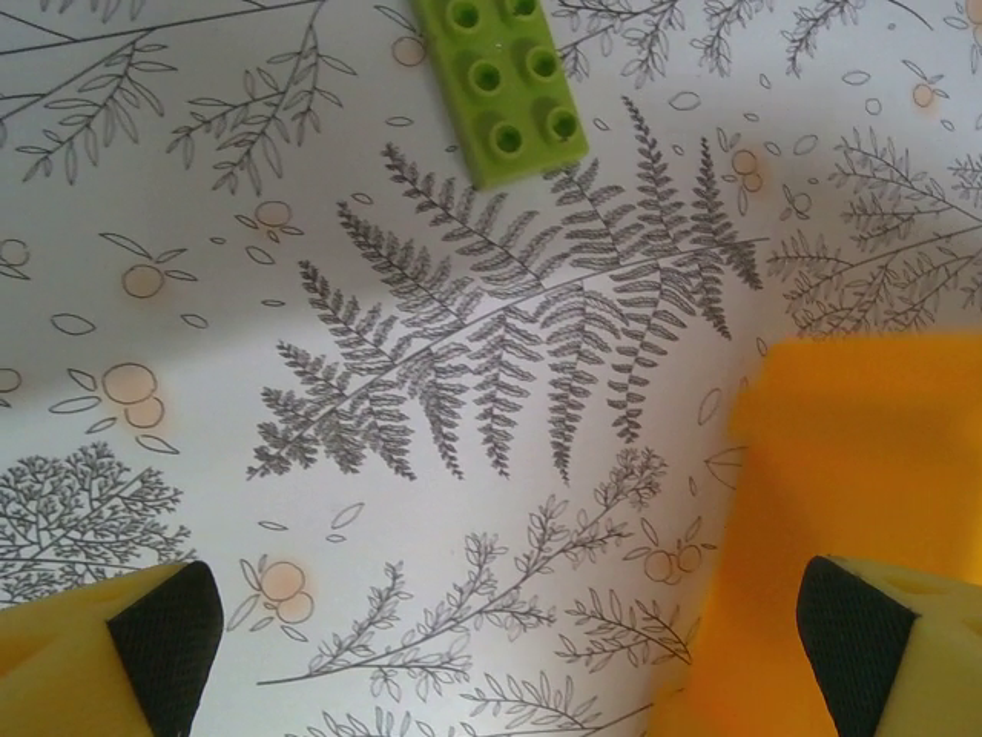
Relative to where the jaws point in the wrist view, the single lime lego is 0.072 m up.
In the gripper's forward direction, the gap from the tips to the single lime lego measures 0.102 m.
